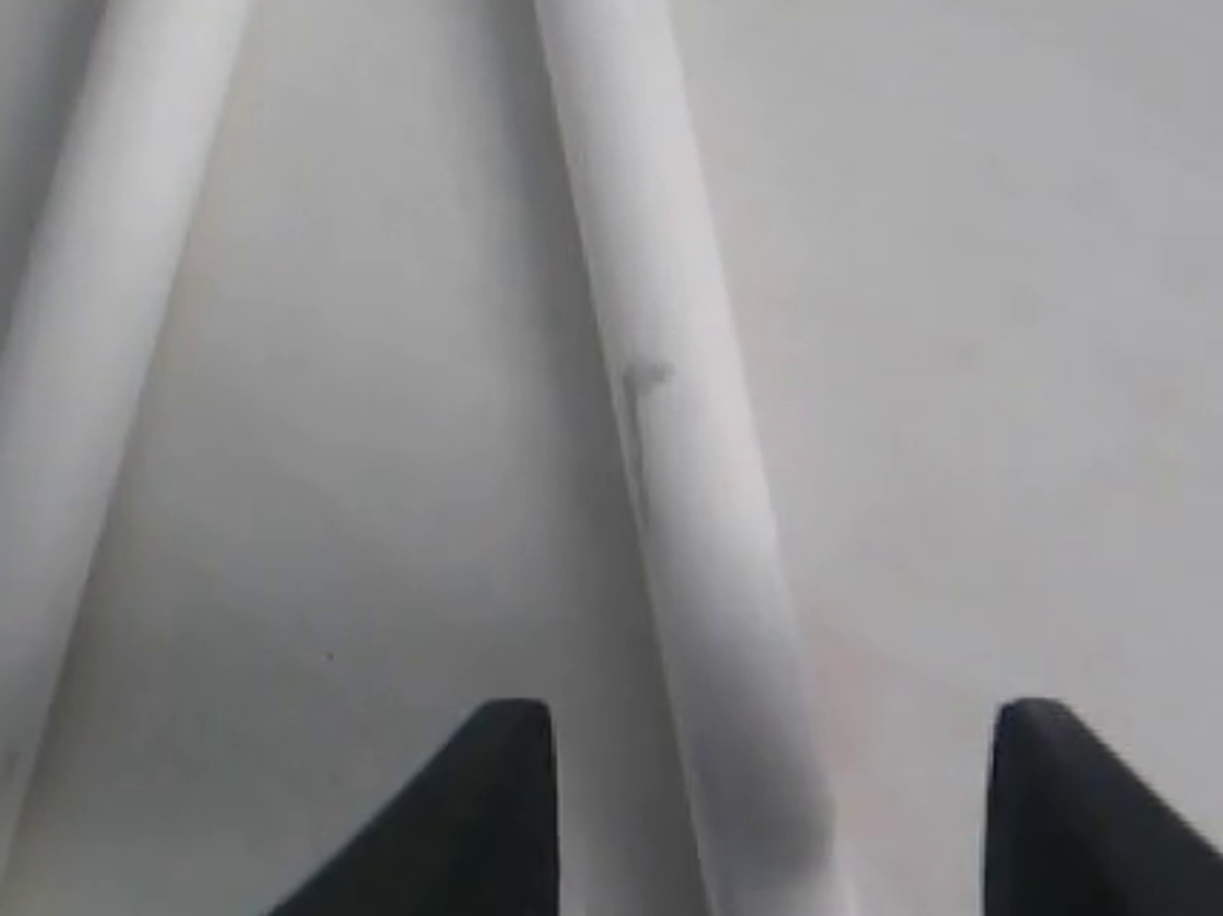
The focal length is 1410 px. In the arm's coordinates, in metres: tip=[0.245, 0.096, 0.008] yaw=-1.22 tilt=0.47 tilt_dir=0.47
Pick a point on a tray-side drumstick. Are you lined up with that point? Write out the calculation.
Tray-side drumstick: at (687, 498)
Going straight down, the gripper lands at: (789, 768)
Offset right in the image ≈ -0.011 m
Offset up in the image ≈ 0.028 m
Image right, in the arm's axes = (cos(yaw), sin(yaw)) = (cos(-1.22), sin(-1.22)) = (0.344, -0.939)
Image up, in the arm's axes = (-sin(yaw), cos(yaw)) = (0.939, 0.344)
Move = offset right · image right + offset up · image up = -0.011 · (0.344, -0.939) + 0.028 · (0.939, 0.344) = (0.023, 0.020) m
Goal = tip + move = (0.245, 0.096) + (0.023, 0.020) = (0.268, 0.116) m
Distance to move = √(0.023² + 0.020²) = 0.030 m
Lined up (within 0.02 m)? 0.030 ≥ 0.02, so no
